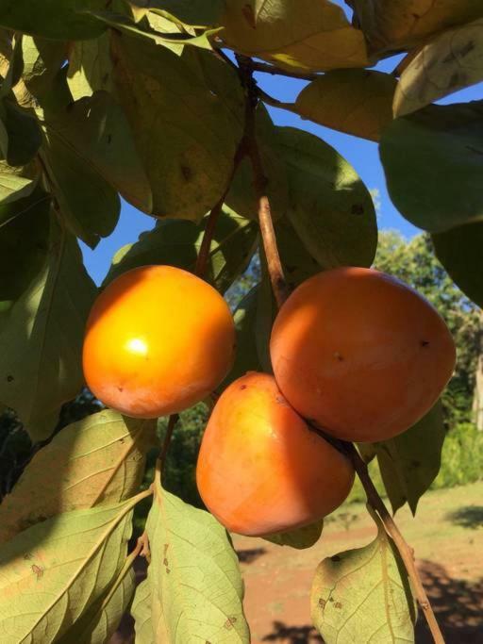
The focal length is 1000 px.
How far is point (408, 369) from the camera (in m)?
0.38
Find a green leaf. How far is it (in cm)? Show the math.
Location: (175, 129)
Edges: (140, 41), (209, 208)
Size in pixels = √((209 - 140)² + (208 - 41)²) = 181 px
Physical size ≈ 8.6 cm
Depth = focal length · physical size / size in pixels = 1000 · 8.6 / 181 = 47.5 cm
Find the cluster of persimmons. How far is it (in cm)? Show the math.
Location: (264, 416)
Edges: (86, 368), (440, 393)
Size in pixels = √((440 - 86)² + (393 - 368)²) = 355 px
Physical size ≈ 13.9 cm
Depth = focal length · physical size / size in pixels = 1000 · 13.9 / 355 = 39.2 cm
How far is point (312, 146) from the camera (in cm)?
53.8
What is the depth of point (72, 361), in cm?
51.9
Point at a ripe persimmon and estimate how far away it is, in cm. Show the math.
Location: (360, 353)
Edges: (277, 315), (441, 390)
Size in pixels = √((441 - 277)² + (390 - 315)²) = 180 px
Physical size ≈ 6.9 cm
Depth = focal length · physical size / size in pixels = 1000 · 6.9 / 180 = 38.3 cm
